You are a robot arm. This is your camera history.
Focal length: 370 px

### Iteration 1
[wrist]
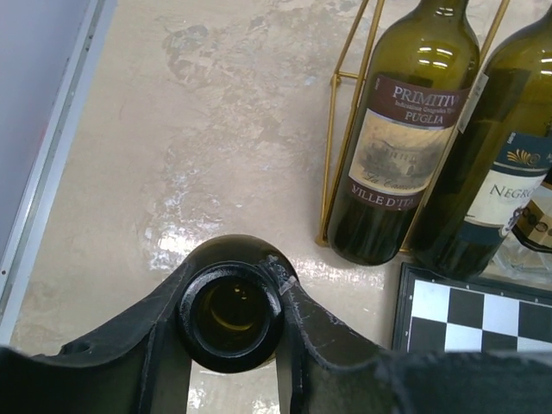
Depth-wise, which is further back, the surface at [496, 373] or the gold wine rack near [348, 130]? gold wine rack near [348, 130]
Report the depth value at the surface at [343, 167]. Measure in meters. 0.321
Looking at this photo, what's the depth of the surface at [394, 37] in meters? 0.257

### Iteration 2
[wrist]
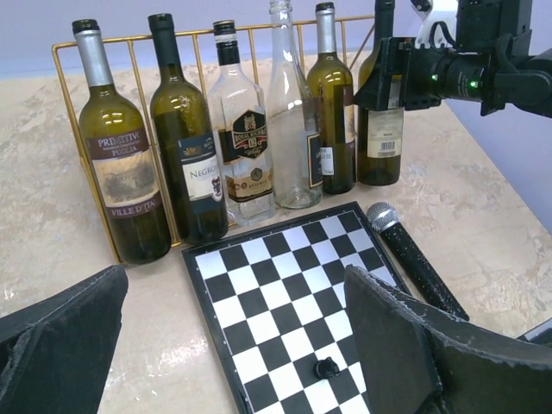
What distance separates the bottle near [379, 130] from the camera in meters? 0.599
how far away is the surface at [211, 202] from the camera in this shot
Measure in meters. 0.490
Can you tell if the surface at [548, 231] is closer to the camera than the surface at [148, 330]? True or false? False
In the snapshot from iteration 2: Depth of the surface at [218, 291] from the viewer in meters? 0.503

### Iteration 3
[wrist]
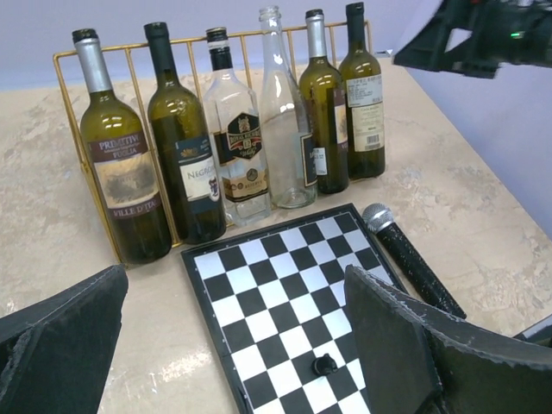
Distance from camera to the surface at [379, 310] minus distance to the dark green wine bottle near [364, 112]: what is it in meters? -0.529
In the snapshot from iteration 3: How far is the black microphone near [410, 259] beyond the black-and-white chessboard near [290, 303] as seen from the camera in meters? 0.084
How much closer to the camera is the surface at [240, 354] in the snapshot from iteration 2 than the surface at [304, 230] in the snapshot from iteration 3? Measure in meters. 0.138
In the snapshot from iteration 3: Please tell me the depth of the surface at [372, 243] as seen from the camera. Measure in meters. 0.630
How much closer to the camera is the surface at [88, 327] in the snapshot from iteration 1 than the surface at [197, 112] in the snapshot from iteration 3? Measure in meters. 0.123
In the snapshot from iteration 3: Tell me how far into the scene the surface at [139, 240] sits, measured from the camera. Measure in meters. 0.469
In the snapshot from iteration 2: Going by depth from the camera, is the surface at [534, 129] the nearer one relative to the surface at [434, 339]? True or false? False
